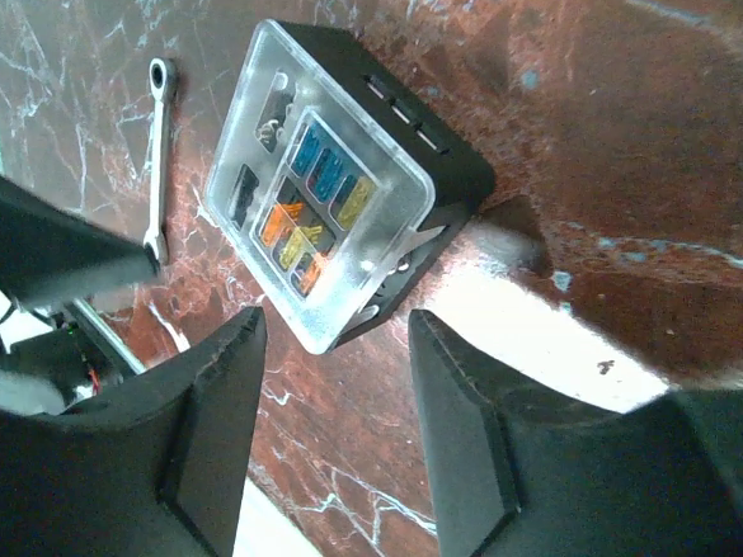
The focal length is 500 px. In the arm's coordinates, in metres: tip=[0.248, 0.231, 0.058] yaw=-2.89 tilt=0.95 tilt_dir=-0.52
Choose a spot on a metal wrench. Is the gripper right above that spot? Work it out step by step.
Metal wrench: at (163, 69)
Where the gripper would land: (354, 304)
Gap right in the image ≈ -0.167 m
Gap up in the image ≈ 0.084 m
Image right, in the arm's axes = (cos(yaw), sin(yaw)) = (cos(-2.89), sin(-2.89)) = (-0.969, -0.249)
Image up, in the arm's axes = (-sin(yaw), cos(yaw)) = (0.249, -0.969)
Move = gap right × image right + gap up × image up = -0.167 × (-0.969, -0.249) + 0.084 × (0.249, -0.969) = (0.183, -0.040) m
New position = tip + move = (0.248, 0.231) + (0.183, -0.040) = (0.431, 0.191) m
Length of the move = √(0.183² + (-0.040)²) = 0.187 m
Lined up (within 0.02 m)? 0.187 ≥ 0.02, so no
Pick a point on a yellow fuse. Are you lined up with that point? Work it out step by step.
Yellow fuse: at (357, 201)
Where the gripper would land: (354, 304)
Gap right in the image ≈ 0.001 m
Gap up in the image ≈ 0.034 m
Image right, in the arm's axes = (cos(yaw), sin(yaw)) = (cos(-2.89), sin(-2.89)) = (-0.969, -0.249)
Image up, in the arm's axes = (-sin(yaw), cos(yaw)) = (0.249, -0.969)
Move = gap right × image right + gap up × image up = 0.001 × (-0.969, -0.249) + 0.034 × (0.249, -0.969) = (0.007, -0.033) m
New position = tip + move = (0.248, 0.231) + (0.007, -0.033) = (0.255, 0.198) m
Length of the move = √(0.007² + (-0.033)²) = 0.034 m
Lined up (within 0.02 m)? 0.034 ≥ 0.02, so no
